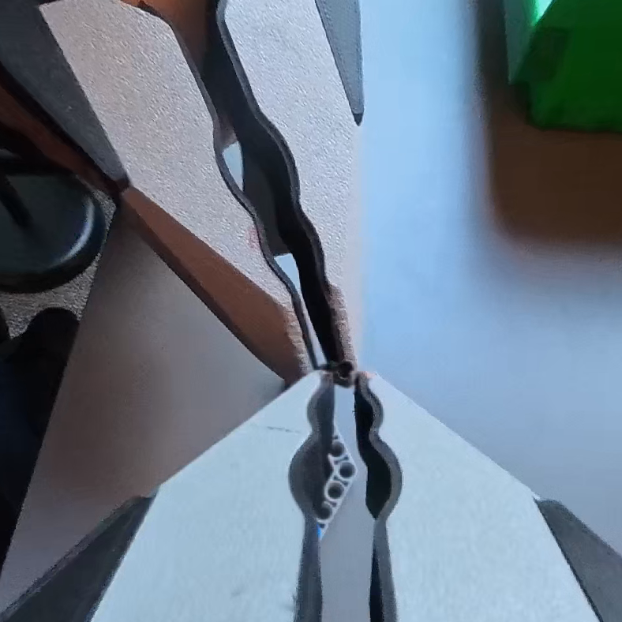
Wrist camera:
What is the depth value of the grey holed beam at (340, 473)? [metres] 0.210
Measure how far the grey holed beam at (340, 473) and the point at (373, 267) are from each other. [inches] 3.4
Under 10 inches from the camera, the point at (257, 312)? yes
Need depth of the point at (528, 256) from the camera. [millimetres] 259
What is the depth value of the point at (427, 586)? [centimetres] 7.4
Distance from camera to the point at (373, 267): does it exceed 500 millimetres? no
